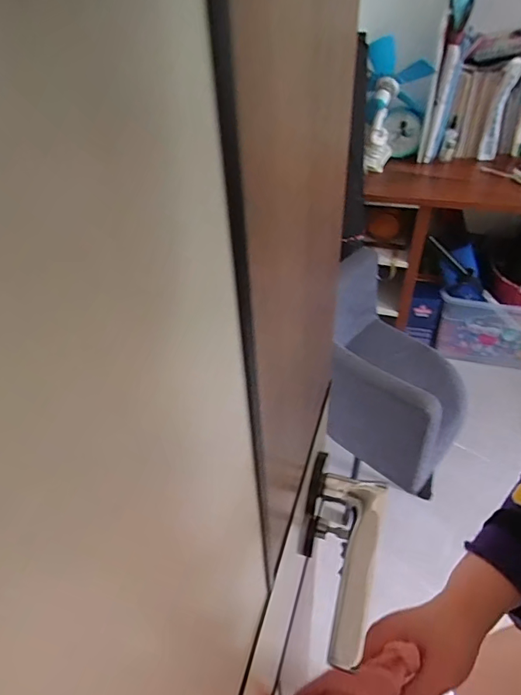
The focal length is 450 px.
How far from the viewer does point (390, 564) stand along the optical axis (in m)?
1.349

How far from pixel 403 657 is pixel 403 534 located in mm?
1135

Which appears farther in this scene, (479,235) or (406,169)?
(479,235)

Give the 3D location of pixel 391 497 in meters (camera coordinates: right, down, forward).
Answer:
(0.412, 0.473, 1.413)

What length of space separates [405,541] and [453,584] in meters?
1.079

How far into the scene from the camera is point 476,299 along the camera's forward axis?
1563 mm

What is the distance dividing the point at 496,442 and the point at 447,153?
3.033 ft

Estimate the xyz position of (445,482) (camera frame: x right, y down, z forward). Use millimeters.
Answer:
(583, 425, 1413)

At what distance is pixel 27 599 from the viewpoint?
576mm

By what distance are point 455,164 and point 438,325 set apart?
0.560 m

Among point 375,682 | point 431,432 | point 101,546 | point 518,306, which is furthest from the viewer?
point 518,306

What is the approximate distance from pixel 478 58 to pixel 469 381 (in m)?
1.098

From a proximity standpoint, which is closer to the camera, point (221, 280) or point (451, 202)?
point (221, 280)

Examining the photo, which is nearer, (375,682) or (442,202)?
(375,682)

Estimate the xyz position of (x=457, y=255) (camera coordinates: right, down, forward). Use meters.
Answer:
(0.637, -0.297, 1.453)

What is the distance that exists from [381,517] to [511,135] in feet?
3.939

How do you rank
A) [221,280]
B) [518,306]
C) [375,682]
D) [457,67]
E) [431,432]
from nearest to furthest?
[375,682] → [221,280] → [431,432] → [457,67] → [518,306]

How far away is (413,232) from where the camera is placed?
1.403 meters

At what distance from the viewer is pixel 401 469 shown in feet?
3.282

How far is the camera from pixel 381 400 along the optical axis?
0.886 meters

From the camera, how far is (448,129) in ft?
4.277

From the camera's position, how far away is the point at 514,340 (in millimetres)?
1644

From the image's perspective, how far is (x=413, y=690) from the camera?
1.110 feet
